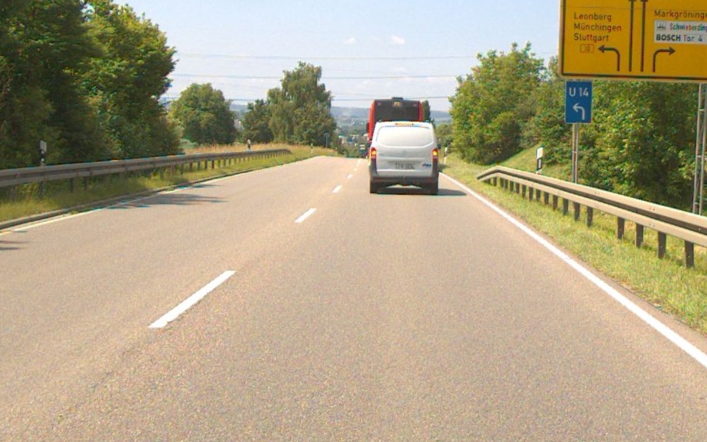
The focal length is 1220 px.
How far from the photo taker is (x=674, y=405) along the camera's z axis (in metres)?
7.04

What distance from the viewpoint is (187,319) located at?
1037 centimetres

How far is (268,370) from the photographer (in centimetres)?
819

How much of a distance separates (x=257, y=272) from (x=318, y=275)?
2.52 ft

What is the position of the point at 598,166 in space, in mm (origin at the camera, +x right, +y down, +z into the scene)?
(7829, -1633, 38490)

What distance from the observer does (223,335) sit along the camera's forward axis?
950cm

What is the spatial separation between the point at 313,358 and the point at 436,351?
3.12ft

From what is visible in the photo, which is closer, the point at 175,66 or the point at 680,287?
the point at 680,287

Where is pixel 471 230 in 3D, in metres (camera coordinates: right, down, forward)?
(1.91, 0.16, 19.68)

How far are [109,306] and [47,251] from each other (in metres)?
5.39

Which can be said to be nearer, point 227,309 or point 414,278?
point 227,309

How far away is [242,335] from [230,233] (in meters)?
9.66

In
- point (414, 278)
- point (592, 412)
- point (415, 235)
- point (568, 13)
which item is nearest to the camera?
point (592, 412)

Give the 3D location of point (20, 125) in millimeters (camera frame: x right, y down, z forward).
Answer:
(-10007, -2788, 37482)

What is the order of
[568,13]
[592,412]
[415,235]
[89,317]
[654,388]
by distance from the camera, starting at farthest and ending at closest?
1. [568,13]
2. [415,235]
3. [89,317]
4. [654,388]
5. [592,412]

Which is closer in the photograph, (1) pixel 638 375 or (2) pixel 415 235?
(1) pixel 638 375

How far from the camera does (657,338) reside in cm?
930

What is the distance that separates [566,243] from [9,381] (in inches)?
422

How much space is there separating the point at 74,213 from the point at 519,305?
14.1m

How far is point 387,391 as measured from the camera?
744cm

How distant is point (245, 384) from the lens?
7591 millimetres

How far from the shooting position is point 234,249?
1641cm

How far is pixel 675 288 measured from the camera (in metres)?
11.5
